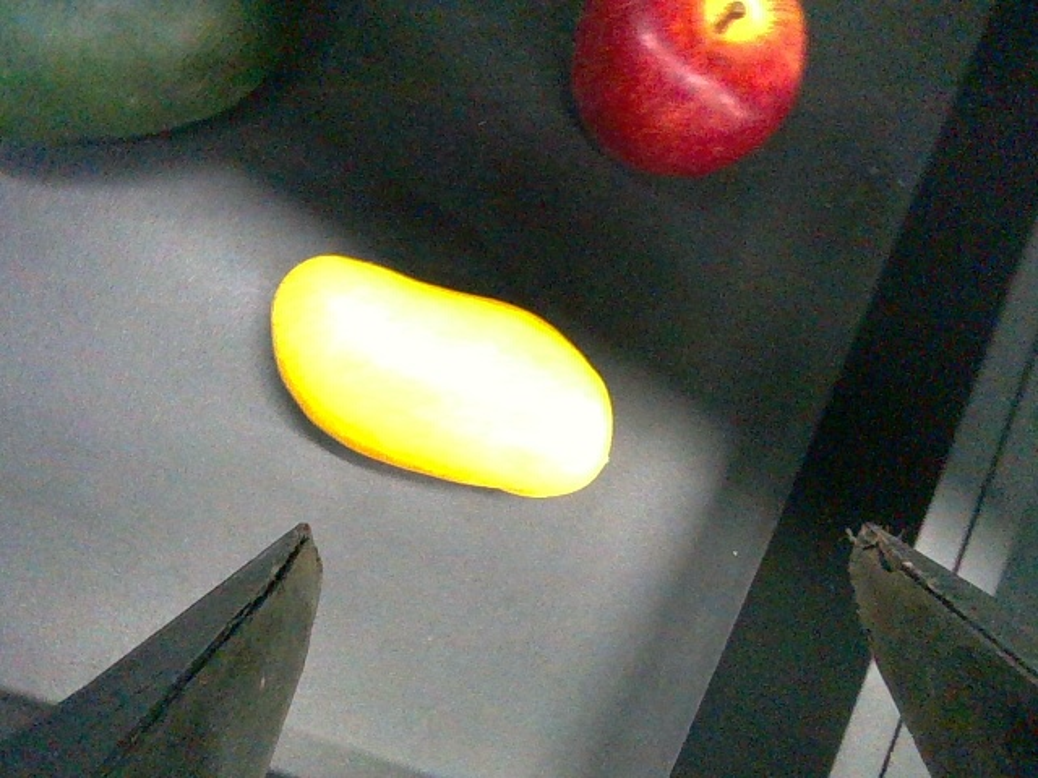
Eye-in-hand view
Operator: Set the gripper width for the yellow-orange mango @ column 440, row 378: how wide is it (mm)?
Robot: 59 mm
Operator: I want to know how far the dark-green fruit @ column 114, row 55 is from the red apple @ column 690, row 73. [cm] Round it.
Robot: 17 cm
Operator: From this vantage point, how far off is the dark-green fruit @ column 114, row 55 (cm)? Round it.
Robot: 17 cm
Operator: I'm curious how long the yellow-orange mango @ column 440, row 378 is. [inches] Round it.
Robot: 4 in
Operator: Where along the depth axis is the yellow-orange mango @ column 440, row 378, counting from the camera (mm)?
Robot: 194 mm
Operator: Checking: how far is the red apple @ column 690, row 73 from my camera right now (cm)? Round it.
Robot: 21 cm
